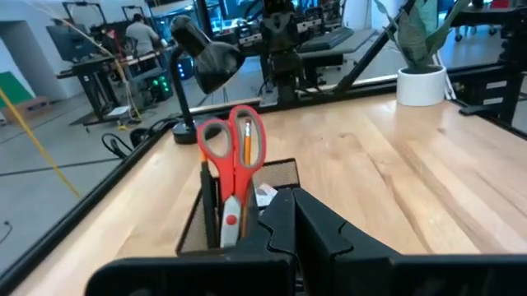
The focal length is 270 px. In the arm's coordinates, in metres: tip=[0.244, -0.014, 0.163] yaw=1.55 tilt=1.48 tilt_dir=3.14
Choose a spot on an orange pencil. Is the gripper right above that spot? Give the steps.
Orange pencil: pixel (245, 142)
Going straight down, the gripper lands: below the picture
Error right in the picture ≈ -0.038 m
Error up in the picture ≈ 0.165 m
Picture right, in the arm's axes = (cos(yaw), sin(yaw)) = (cos(1.55), sin(1.55)) = (0.021, 1.000)
Picture up, in the arm's axes = (-sin(yaw), cos(yaw)) = (-1.000, 0.021)
Move = error right × picture right + error up × picture up = -0.038 × (0.021, 1.000) + 0.165 × (-1.000, 0.021) = (-0.166, -0.035) m
New position = tip + move = (0.244, -0.014) + (-0.166, -0.035) = (0.078, -0.049) m
Length of the move = √((-0.166)² + (-0.035)²) = 0.170 m
Lined up (within 0.02 m)? 0.170 ≥ 0.02, so no
